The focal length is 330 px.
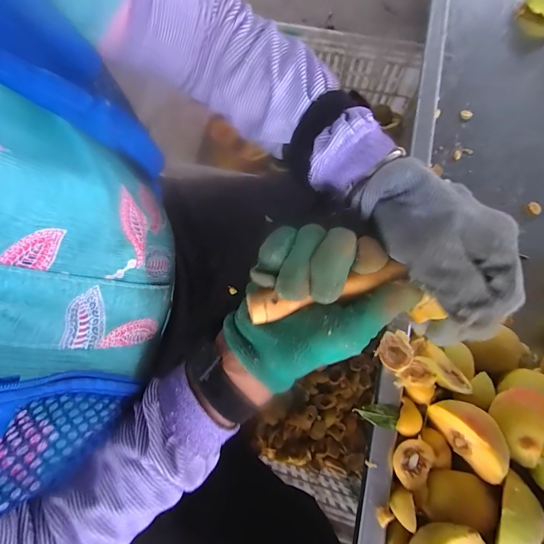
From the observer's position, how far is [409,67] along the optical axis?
669 millimetres

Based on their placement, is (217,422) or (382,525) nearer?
(217,422)

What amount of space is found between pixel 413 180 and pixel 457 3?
0.479m

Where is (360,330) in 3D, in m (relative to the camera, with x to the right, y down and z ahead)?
(0.054, 0.036, 0.203)

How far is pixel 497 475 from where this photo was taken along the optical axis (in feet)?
0.817

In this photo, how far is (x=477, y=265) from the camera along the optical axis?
0.199 meters

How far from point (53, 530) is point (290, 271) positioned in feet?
0.715

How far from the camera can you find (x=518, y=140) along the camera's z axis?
43.2 cm

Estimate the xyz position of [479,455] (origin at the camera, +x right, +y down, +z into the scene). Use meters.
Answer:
(0.160, 0.142, 0.258)

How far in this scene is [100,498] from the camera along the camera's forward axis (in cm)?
21.3

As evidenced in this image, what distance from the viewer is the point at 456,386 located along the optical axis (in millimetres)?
288

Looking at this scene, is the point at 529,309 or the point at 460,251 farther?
the point at 529,309

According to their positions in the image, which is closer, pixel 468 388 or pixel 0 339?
pixel 0 339

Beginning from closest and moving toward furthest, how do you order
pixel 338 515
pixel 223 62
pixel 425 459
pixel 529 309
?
pixel 223 62 → pixel 425 459 → pixel 529 309 → pixel 338 515

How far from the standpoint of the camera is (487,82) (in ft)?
1.476

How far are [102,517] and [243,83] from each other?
315 millimetres

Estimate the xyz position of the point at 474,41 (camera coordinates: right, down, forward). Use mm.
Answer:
(290, -330, 476)

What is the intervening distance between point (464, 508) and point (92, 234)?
342 millimetres

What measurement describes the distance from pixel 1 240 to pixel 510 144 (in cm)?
54.1

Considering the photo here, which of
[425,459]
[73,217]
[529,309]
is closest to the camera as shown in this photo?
[73,217]

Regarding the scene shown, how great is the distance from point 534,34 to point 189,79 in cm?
54.1

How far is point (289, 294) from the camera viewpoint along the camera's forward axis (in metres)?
0.199

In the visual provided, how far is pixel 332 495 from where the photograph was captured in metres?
0.521
